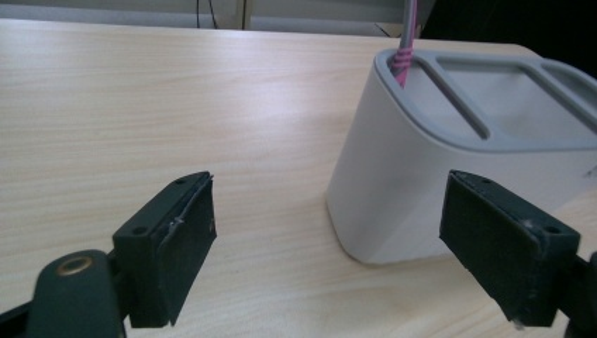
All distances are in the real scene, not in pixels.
A straight line from point (x=548, y=306) to point (x=54, y=248) would be 21.7 cm long.
The range from the camera to point (x=579, y=106) is 16.2 cm.
The distance from the camera to point (x=363, y=311) is 17.9 cm.
Measured in 3D, the distance from point (x=69, y=110) to point (x=363, y=311) is 26.1 cm.
